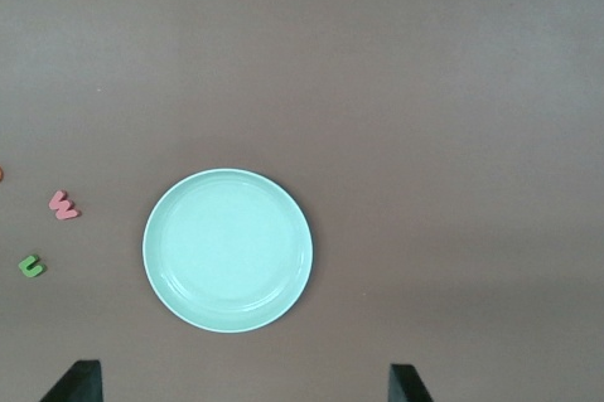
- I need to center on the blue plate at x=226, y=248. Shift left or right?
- Looks like left.
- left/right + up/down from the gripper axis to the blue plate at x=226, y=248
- It's 5.2cm left and 5.2cm down.
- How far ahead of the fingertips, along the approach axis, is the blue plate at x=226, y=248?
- 42.4cm or so.
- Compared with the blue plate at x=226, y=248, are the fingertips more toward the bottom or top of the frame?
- The fingertips are closer to the bottom edge than the blue plate at x=226, y=248.
